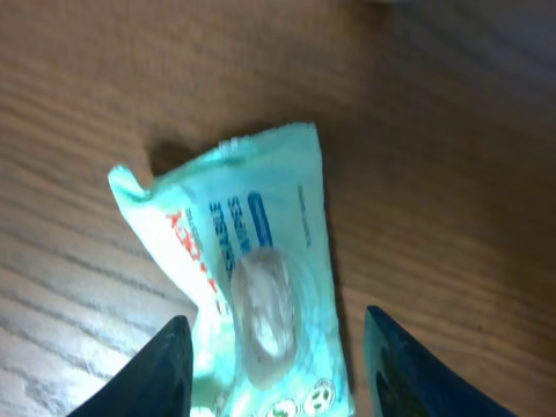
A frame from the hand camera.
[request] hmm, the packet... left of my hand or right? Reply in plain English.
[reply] That's left.
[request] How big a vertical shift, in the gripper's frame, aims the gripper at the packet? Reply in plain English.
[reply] I'd say 0.016 m up.
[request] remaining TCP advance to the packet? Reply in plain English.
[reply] I'd say 0.039 m.
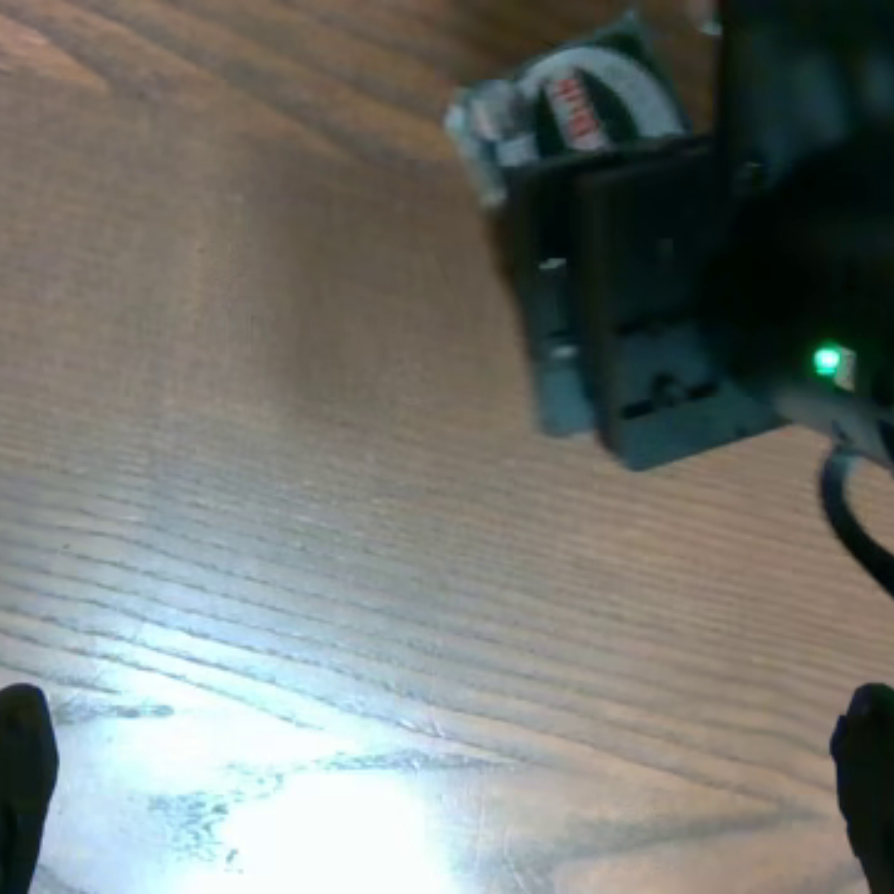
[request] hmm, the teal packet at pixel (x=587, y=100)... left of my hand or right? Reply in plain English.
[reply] That's right.
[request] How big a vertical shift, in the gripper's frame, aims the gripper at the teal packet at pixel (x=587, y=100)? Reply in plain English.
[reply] I'd say 0.060 m up.
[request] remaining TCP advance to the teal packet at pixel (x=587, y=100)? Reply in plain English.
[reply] I'd say 0.188 m.
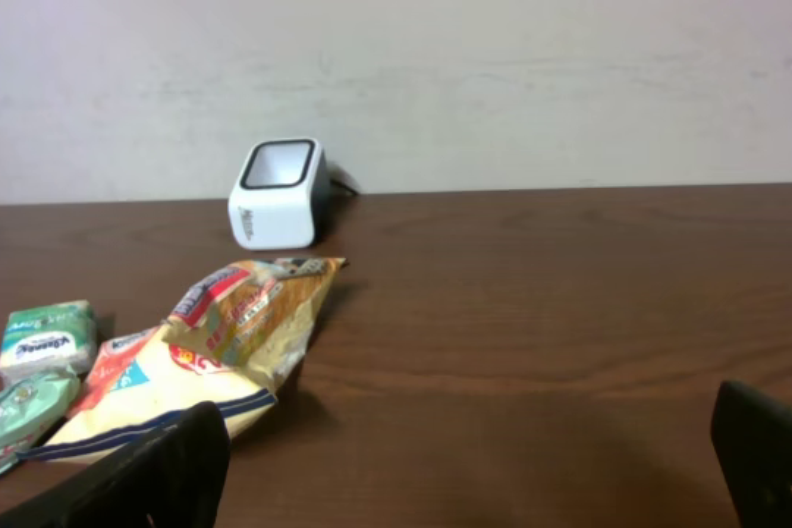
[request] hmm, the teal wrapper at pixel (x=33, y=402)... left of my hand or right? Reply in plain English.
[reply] That's left.
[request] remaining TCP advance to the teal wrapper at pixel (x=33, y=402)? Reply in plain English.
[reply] I'd say 0.151 m.
